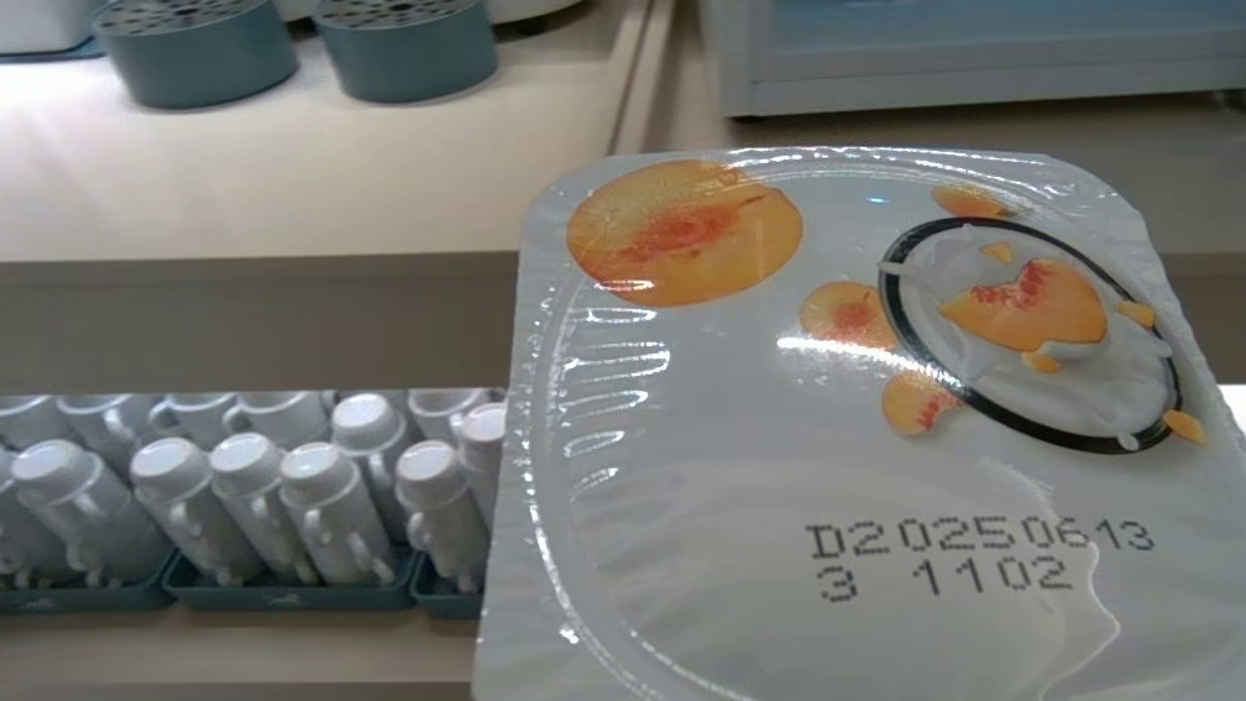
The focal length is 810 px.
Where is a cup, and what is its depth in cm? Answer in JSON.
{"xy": [173, 416], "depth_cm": 81.2}
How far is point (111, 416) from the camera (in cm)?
80.4
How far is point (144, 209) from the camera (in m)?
0.468
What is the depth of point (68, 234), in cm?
45.1
